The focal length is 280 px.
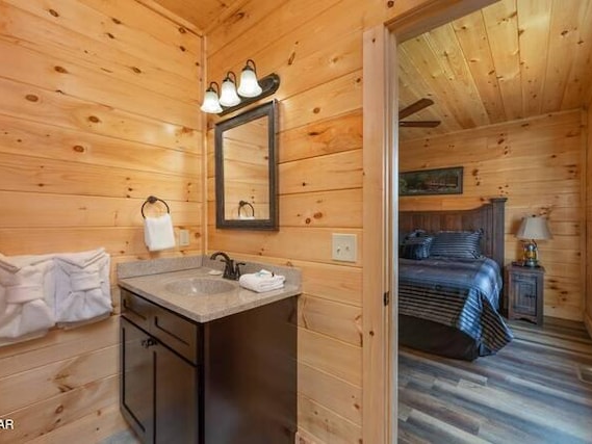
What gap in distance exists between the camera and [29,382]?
136 cm

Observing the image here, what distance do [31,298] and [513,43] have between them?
3.29 m

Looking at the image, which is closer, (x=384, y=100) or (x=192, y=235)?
(x=384, y=100)

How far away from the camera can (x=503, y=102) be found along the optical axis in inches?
124

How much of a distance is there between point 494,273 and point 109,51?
3.98 meters

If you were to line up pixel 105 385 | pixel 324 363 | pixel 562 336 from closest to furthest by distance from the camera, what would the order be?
pixel 324 363 < pixel 105 385 < pixel 562 336

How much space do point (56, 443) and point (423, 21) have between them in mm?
2532

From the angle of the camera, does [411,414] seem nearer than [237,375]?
No

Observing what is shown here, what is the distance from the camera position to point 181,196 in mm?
1909

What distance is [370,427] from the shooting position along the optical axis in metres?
1.14

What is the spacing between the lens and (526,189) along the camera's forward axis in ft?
11.7

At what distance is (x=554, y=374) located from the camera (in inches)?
85.6

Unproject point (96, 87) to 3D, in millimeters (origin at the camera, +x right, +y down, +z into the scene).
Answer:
(-1081, -726, 1543)

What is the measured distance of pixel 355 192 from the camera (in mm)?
1197

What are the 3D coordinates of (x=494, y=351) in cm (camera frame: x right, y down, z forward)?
(171, 112, 245)

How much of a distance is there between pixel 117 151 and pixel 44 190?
0.40 metres

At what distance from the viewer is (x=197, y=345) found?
1038mm

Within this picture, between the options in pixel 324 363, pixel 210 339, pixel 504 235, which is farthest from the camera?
pixel 504 235

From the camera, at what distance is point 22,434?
1.34 metres

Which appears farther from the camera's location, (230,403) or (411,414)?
(411,414)

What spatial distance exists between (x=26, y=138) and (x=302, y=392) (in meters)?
1.78

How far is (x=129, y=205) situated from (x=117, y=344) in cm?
80

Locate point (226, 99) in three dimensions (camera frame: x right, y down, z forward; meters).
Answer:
(-0.39, -0.69, 1.60)
